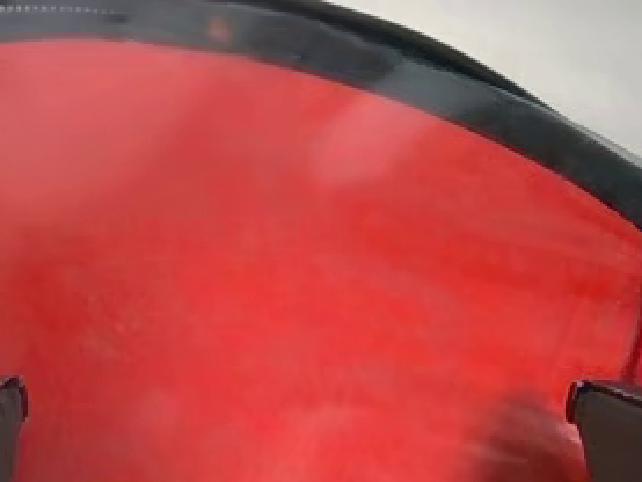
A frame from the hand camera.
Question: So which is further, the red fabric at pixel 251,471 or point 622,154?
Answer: point 622,154

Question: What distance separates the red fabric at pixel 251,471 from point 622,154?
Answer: 78 mm

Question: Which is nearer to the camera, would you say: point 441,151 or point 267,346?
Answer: point 267,346

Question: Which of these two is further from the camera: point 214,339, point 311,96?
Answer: point 311,96

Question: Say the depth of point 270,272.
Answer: 128 mm

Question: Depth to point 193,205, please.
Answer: 134 mm

